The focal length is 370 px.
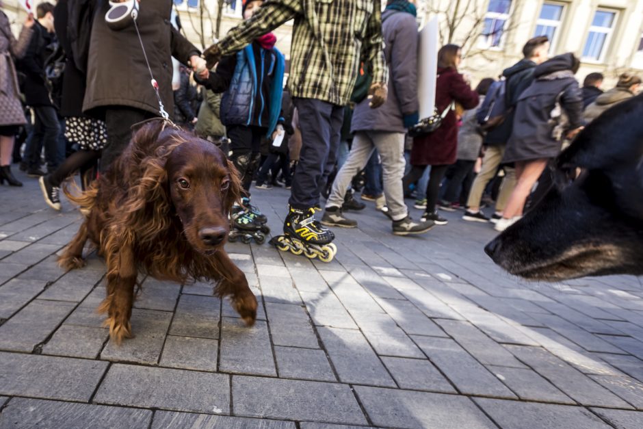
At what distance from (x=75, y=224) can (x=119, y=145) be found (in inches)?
55.5

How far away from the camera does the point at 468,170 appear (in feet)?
25.2

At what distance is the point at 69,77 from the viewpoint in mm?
3266

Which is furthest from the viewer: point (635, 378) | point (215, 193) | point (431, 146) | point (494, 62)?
point (494, 62)

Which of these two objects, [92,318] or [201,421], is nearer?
[201,421]

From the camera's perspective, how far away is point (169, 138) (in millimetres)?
1740

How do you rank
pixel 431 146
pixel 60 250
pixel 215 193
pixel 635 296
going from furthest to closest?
pixel 431 146
pixel 635 296
pixel 60 250
pixel 215 193

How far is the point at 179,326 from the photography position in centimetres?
189

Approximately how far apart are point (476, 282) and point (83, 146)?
3.94 meters

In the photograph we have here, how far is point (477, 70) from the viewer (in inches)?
714

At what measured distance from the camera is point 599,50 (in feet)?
63.1

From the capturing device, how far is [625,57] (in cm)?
1873

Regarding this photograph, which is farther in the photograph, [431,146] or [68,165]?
[431,146]

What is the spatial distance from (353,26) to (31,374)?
3217 millimetres

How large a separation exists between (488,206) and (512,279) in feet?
22.5

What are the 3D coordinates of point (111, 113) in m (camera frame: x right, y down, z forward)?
(-1.53, -0.74, 2.71)

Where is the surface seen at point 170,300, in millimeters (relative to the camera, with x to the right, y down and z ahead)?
(-881, 503, 2178)

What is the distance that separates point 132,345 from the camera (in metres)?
1.66

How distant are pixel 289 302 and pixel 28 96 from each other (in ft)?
18.3

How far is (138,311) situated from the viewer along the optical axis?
6.52 ft

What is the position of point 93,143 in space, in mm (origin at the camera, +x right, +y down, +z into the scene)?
(-2203, -687, 3602)

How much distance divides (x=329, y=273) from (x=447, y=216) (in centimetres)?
479
